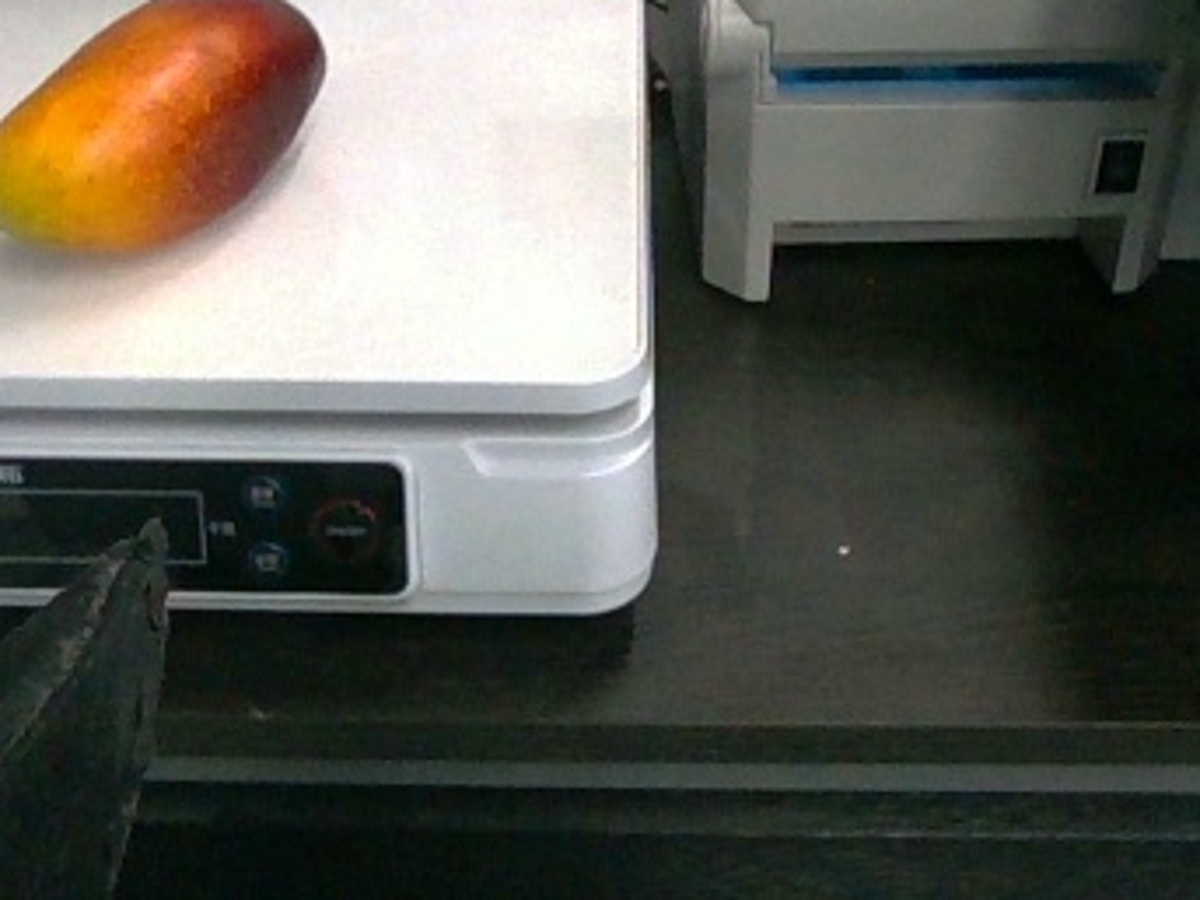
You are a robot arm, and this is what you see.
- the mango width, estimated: 6 centimetres.
